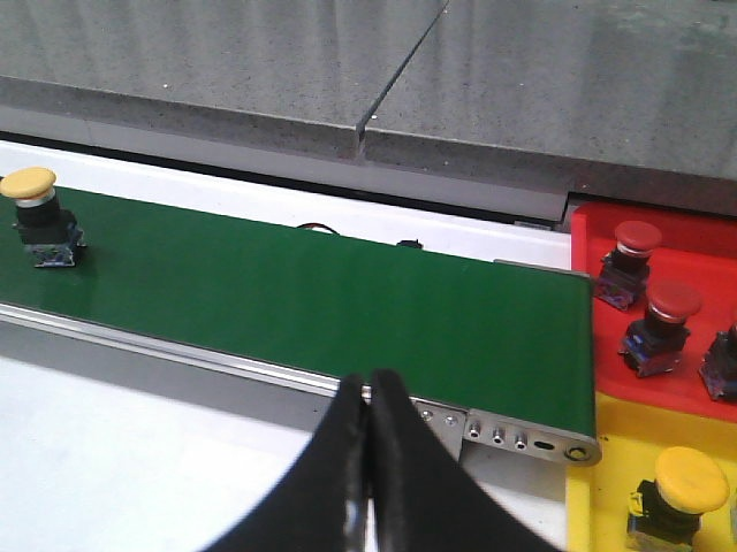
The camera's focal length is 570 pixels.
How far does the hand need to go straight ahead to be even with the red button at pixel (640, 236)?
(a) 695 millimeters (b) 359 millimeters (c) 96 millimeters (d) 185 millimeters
(b) 359 millimeters
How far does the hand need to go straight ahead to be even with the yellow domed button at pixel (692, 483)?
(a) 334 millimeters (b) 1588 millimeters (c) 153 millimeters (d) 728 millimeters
(c) 153 millimeters
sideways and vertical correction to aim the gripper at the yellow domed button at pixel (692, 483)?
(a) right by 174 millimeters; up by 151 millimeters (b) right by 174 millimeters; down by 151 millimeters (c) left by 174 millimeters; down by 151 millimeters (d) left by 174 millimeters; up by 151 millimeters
(b) right by 174 millimeters; down by 151 millimeters
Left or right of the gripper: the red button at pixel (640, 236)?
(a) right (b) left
(a) right
